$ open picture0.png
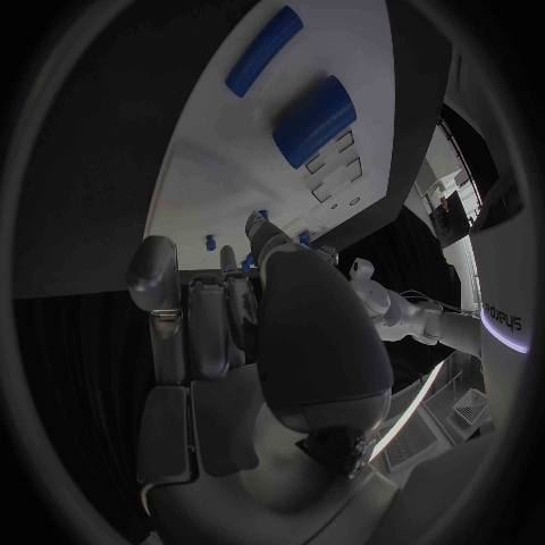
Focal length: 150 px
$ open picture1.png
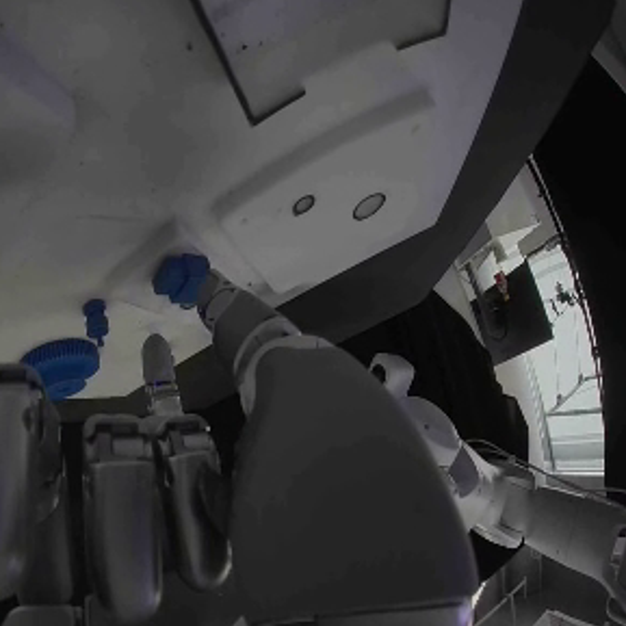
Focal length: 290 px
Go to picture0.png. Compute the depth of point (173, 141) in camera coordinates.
3.3 inches
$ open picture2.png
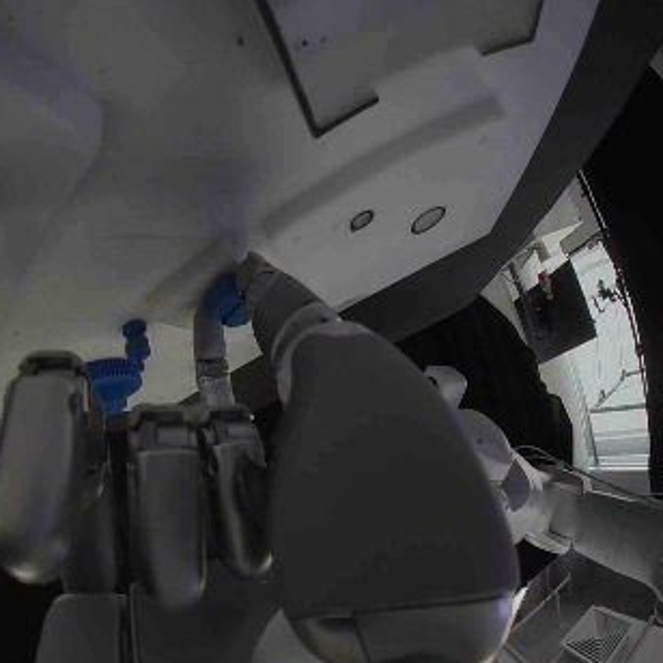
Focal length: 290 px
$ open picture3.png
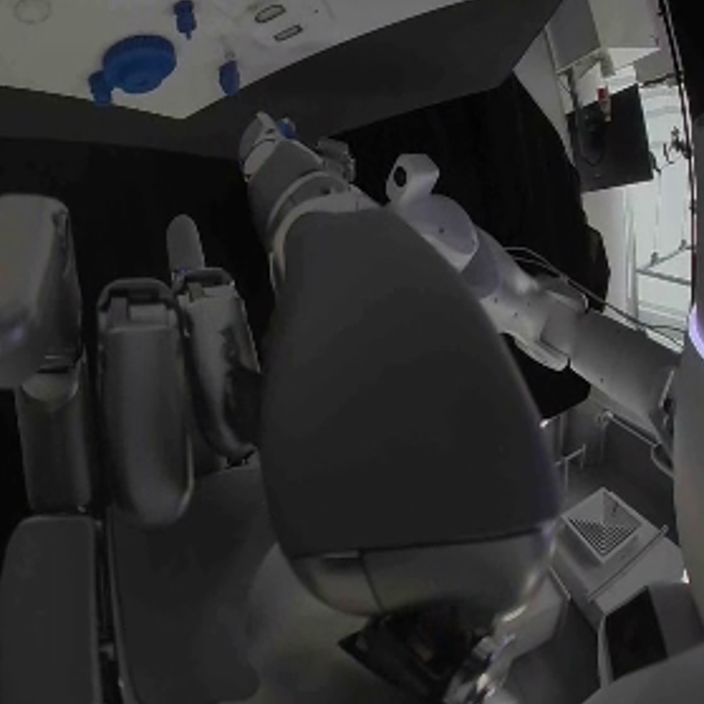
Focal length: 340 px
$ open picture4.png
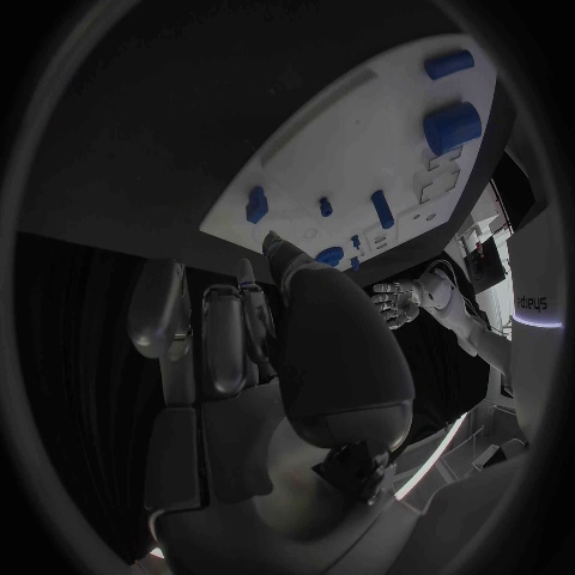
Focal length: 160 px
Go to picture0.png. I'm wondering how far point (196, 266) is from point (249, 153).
8.9 inches
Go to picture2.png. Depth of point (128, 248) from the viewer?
3.5 inches
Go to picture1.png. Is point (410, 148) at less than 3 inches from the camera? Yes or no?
No
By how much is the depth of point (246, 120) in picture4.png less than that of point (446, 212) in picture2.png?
2.8 inches
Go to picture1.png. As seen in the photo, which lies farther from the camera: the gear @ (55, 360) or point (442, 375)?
Point (442, 375)
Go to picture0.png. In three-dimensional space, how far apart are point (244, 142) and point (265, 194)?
2.3 inches
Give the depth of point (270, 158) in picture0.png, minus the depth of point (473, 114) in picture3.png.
-42.6 inches
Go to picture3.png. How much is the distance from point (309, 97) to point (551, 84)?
57.0 inches
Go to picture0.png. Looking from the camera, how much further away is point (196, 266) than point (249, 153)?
6.8 inches
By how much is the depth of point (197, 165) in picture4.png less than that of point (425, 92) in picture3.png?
16.1 inches
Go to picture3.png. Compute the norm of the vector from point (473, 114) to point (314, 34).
48.5 inches
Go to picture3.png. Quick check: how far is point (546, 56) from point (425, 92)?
49.5 inches
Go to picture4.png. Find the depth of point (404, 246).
14.8 inches
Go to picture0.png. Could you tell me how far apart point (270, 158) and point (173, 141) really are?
3.5 inches
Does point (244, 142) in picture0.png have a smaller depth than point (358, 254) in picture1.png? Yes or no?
Yes
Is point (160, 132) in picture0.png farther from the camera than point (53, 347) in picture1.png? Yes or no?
No
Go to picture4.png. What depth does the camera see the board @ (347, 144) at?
4.3 inches
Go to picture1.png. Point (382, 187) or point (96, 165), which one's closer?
Point (96, 165)
